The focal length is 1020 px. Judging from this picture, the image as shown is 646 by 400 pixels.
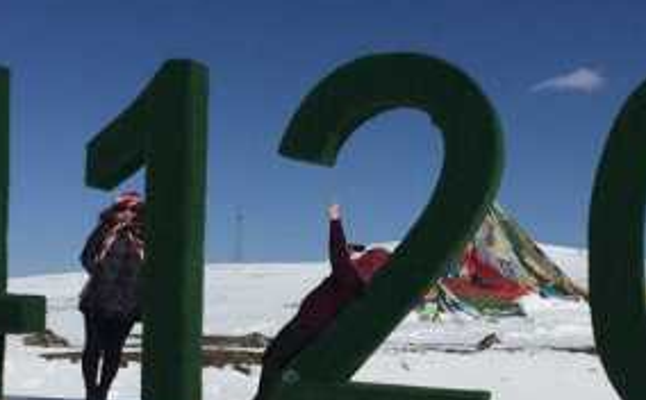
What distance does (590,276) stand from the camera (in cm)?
630

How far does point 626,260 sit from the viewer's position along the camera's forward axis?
6.26m

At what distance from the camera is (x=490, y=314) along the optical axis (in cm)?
2855

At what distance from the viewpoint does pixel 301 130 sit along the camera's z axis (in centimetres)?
699

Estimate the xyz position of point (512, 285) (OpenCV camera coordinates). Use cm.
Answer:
(576, 259, 3068)

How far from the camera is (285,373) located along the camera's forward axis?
6.86m

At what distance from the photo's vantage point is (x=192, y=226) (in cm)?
708

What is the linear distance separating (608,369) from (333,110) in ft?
8.17

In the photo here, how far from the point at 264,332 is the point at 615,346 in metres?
23.7

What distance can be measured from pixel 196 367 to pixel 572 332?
17.6 meters

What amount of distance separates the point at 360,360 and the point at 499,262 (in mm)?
26488

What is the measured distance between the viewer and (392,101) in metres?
6.87

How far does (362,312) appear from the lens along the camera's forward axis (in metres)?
6.72

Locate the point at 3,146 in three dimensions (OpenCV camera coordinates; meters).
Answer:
(-2.36, -0.38, 7.66)

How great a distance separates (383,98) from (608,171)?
155cm

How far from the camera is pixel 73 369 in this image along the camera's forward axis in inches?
638

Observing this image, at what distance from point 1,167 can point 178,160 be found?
148 centimetres

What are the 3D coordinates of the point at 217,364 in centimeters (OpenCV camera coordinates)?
(-179, 280, 1719)
